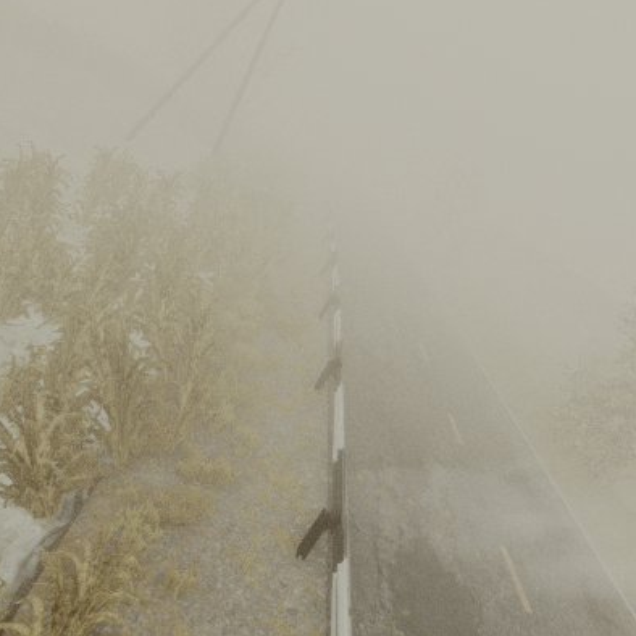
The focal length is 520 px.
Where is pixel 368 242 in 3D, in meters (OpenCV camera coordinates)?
(3.44, -4.82, 33.36)

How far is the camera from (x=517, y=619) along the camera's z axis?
8260mm

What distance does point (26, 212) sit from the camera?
10868 millimetres

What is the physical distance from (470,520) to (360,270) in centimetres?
1652

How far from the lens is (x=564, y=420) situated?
18.0m

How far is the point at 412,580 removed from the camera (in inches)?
316

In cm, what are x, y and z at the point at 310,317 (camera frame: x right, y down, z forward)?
(-14, -1, 1672)

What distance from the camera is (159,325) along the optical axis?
988 cm

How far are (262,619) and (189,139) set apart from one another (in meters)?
33.4

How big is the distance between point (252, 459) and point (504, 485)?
271 inches

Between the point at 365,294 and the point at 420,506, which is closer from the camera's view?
the point at 420,506

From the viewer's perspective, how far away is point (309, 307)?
17.6m

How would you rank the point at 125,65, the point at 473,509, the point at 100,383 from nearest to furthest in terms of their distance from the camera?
the point at 100,383
the point at 473,509
the point at 125,65

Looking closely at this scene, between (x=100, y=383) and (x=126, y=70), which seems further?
(x=126, y=70)

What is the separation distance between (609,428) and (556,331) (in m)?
30.2

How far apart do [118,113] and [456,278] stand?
25.8 metres

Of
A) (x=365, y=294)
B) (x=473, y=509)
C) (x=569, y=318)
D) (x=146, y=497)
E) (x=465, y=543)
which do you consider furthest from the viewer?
(x=569, y=318)

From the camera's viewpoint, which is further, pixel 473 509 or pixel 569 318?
pixel 569 318

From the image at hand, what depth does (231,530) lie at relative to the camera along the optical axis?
299 inches

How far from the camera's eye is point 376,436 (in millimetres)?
11594

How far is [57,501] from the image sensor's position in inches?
267
